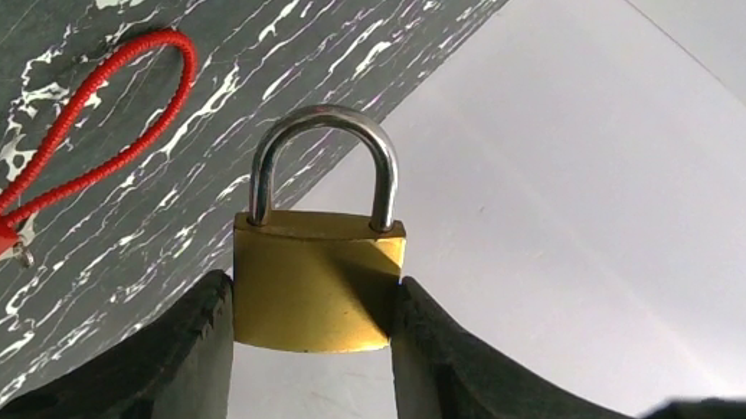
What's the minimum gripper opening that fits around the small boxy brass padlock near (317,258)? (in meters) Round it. Approximately 0.04 meters
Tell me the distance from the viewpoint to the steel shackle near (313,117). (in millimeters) Approximately 121 millimeters
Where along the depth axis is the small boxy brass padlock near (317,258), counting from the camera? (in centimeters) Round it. Approximately 13 centimeters
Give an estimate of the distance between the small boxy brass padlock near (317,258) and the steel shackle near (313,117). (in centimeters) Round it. Approximately 3 centimeters
